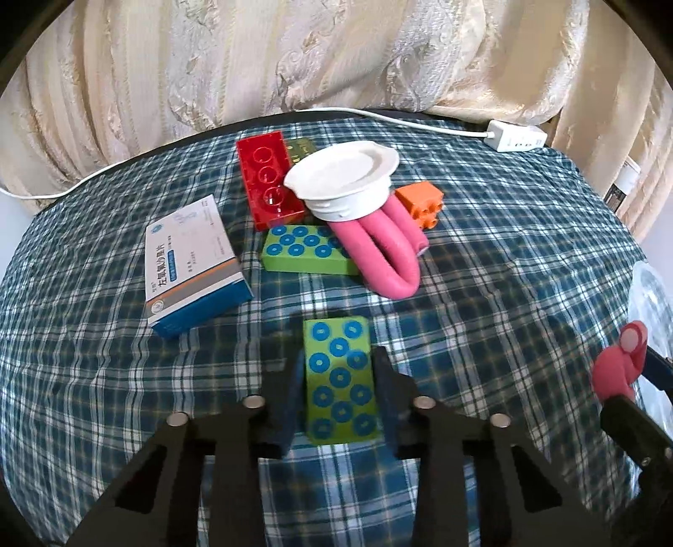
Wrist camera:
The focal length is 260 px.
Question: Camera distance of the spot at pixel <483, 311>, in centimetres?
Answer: The estimated depth of the spot at pixel <483, 311> from the camera is 14.6 centimetres.

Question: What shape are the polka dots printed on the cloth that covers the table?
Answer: The cloth has no polka dots; it has a plaid pattern of crossing lines.

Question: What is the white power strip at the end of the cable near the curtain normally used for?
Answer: Plugging in electrical devices

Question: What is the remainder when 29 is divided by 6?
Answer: The remainder is 5.

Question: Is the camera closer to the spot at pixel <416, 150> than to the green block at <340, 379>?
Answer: nope

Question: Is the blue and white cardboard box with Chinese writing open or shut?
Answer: The box is shut.

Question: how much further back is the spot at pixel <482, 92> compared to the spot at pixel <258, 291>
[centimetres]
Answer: The additional distance from the camera to the spot at pixel <482, 92>, beyond the spot at pixel <258, 291>, is 14.1 centimetres.

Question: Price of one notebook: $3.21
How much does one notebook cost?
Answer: $3.21

